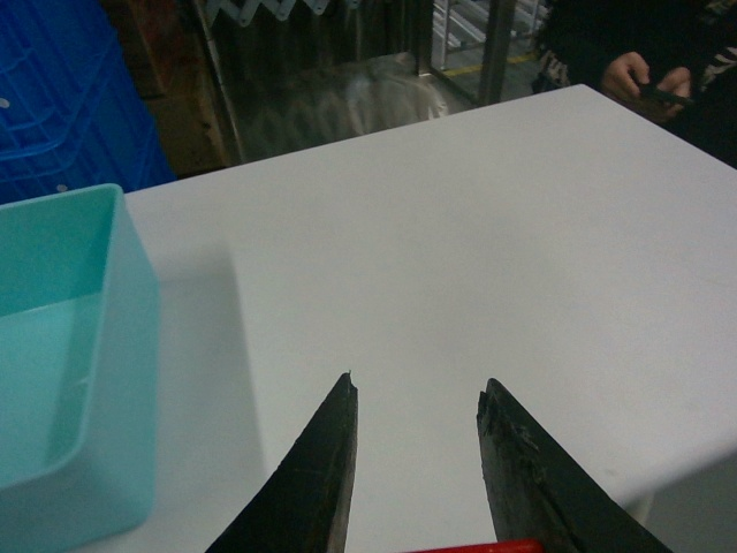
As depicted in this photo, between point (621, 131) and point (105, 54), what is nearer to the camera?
point (621, 131)

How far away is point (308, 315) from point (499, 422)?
0.32 metres

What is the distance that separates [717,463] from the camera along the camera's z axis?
29.9cm

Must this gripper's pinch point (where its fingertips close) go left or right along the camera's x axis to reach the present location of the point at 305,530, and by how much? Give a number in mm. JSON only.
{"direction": "left", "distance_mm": 18}

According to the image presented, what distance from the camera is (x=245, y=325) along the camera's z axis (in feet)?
1.27

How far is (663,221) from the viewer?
45.9cm

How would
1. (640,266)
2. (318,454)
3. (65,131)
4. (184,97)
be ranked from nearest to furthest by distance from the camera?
(318,454)
(640,266)
(65,131)
(184,97)

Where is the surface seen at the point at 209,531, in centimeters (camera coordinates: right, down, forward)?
(-10.0, 14.5, 27.5)

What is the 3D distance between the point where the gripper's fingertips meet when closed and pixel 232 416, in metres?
0.26

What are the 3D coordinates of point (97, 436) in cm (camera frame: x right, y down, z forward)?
(-13.2, 7.0, 21.7)

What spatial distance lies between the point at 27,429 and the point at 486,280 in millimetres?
372

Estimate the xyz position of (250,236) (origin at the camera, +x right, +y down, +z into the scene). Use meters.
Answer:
(-0.127, -0.053, 0.468)

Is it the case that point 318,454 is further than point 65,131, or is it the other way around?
point 65,131

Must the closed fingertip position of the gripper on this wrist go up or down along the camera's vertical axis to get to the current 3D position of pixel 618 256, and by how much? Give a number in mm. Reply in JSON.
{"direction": "up", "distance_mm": 53}

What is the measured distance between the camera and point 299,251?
1.475 feet

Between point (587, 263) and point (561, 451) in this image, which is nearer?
point (561, 451)

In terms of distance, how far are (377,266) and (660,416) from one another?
25.1cm

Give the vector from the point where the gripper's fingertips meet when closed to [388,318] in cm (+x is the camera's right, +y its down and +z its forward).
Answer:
(0.2, 0.2, 28.5)

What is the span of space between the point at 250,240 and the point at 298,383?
0.601ft

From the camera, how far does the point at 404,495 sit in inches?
11.26

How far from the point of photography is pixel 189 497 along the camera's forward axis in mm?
290

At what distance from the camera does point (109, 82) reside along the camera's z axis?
709 millimetres

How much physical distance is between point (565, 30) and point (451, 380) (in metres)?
0.97

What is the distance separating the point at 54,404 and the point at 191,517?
0.15 metres

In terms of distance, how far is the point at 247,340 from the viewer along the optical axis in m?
0.38

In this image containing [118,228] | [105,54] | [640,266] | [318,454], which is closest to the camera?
[318,454]

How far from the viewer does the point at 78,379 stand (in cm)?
35.1
